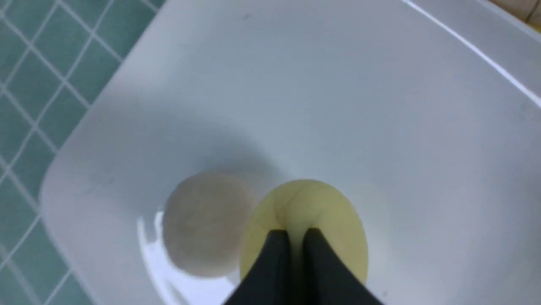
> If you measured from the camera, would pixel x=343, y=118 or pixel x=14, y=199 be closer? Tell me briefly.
It's pixel x=343, y=118.
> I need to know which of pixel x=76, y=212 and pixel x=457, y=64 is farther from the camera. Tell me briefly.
Pixel x=76, y=212 is the more distant one.
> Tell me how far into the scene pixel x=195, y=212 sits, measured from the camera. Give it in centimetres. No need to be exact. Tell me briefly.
19 centimetres or so.
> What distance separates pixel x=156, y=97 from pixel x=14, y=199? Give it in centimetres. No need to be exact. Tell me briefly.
I'd say 16 centimetres.
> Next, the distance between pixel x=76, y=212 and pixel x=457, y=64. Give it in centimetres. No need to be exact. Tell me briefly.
Around 25 centimetres, point to point.
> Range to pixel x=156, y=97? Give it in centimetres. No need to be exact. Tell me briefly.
26 centimetres from the camera.
